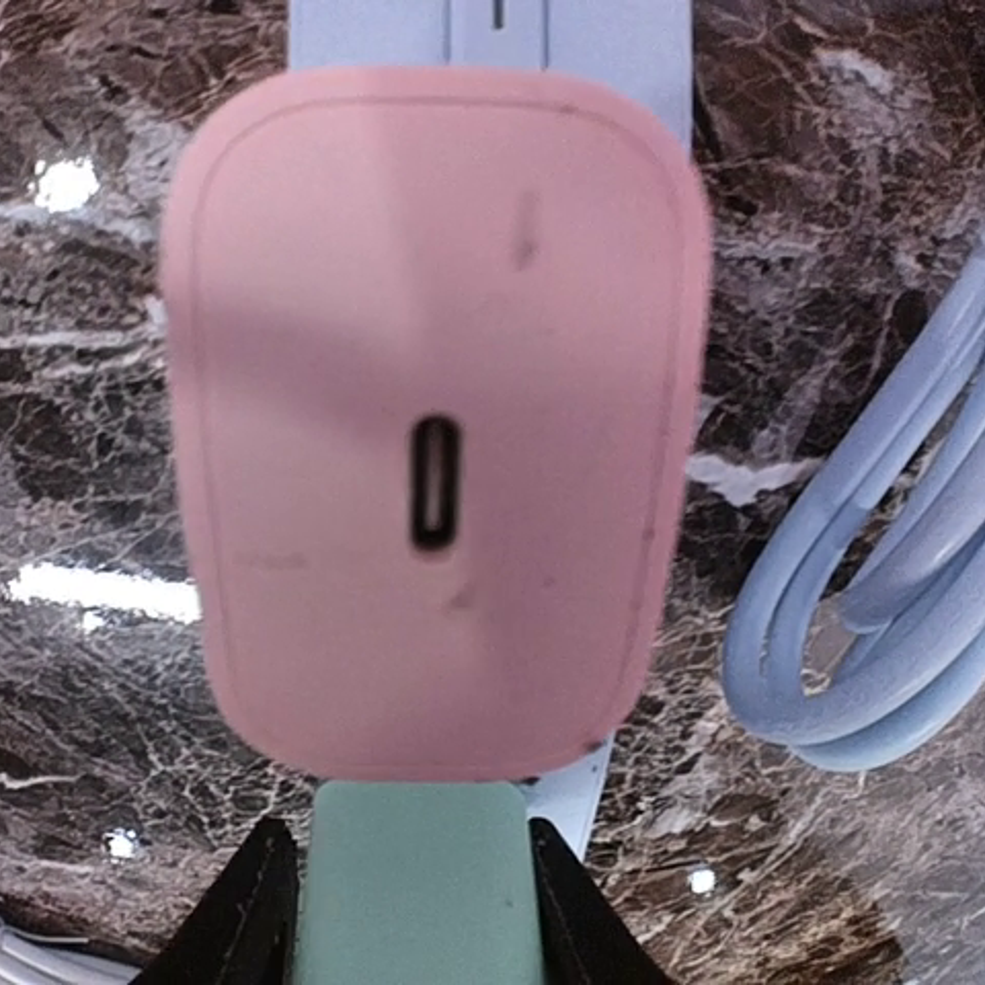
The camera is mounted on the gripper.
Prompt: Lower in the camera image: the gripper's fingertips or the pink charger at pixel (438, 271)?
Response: The gripper's fingertips are lower in the camera image.

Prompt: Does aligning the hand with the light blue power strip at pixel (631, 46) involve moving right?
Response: Yes.

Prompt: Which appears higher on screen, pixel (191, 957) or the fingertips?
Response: The fingertips are higher in the 2D image.

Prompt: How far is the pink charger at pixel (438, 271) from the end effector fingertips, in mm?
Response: Looks like 88 mm.

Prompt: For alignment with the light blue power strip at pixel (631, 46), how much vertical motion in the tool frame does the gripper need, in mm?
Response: 104 mm up in the tool frame.

